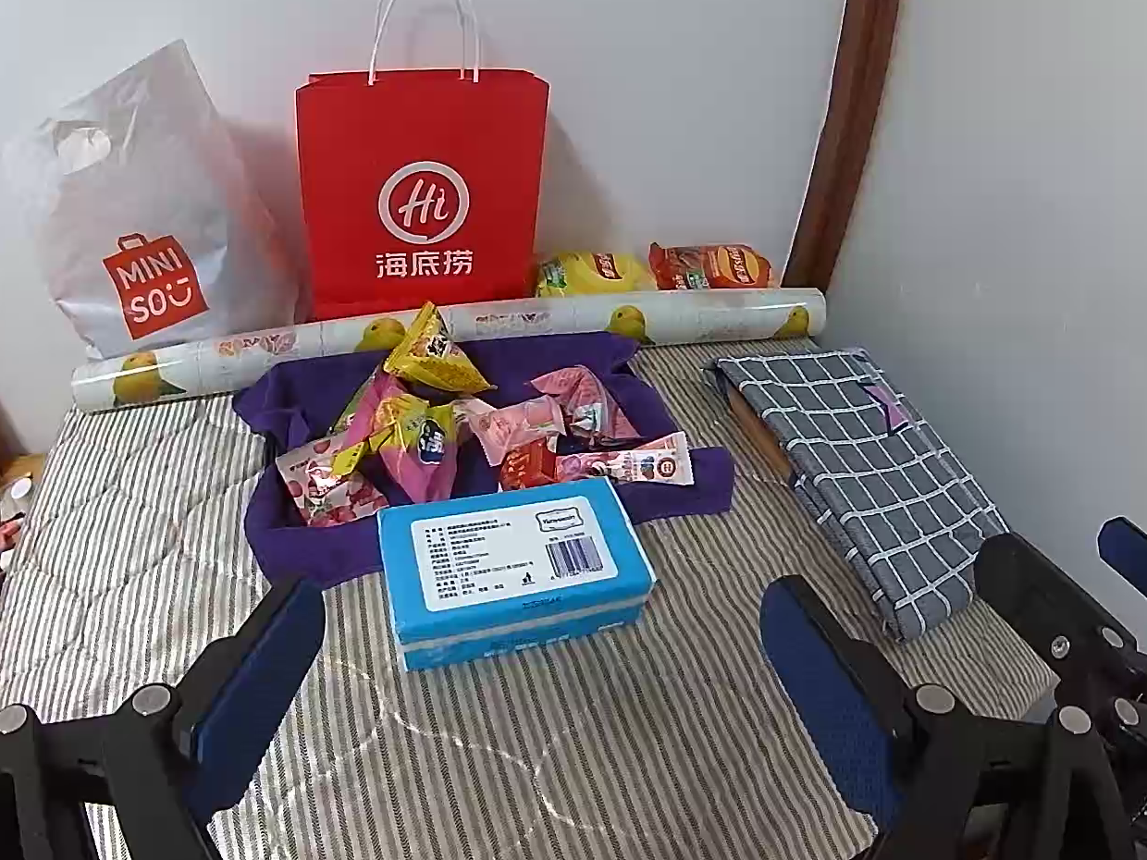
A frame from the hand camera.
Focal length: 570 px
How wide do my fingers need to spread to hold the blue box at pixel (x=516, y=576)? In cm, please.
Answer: 9.9 cm
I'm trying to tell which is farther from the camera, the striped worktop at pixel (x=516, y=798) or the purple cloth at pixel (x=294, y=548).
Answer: the purple cloth
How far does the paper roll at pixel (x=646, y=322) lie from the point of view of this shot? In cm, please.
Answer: 59.3 cm
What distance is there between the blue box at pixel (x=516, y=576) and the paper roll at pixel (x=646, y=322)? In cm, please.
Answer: 35.8 cm
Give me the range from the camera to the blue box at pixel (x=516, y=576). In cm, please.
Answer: 32.0 cm
